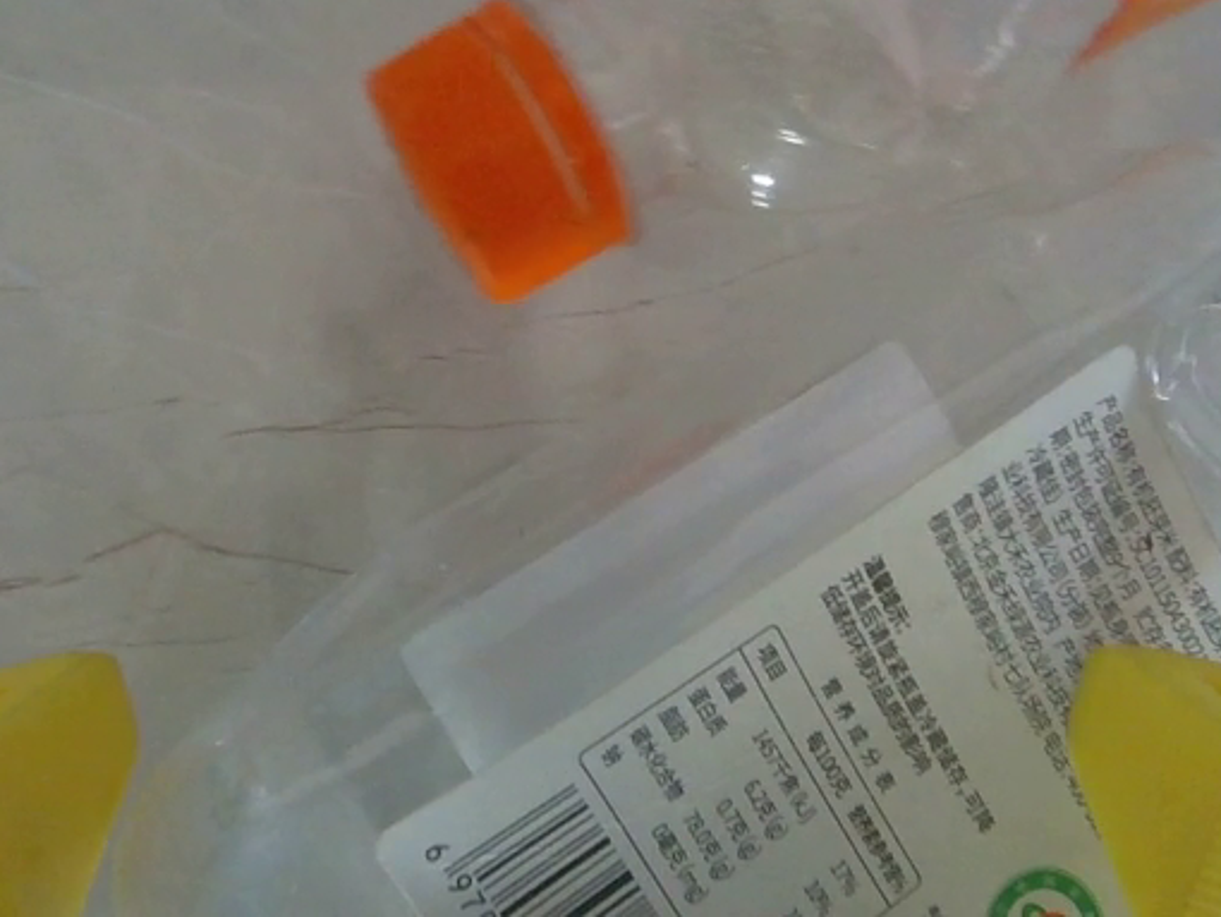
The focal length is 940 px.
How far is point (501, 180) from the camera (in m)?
0.095
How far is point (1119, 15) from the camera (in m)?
0.099
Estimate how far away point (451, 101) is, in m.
0.095
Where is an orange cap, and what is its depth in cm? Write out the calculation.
Pixel: (496, 137)
Edges: (433, 34), (574, 265)
Size in pixels = sqrt((574 - 433)**2 + (265 - 34)**2) = 271 px
True size ~ 2.8 cm
Depth = focal length * true size / size in pixels = 940 * 2.8 / 271 = 9.7 cm
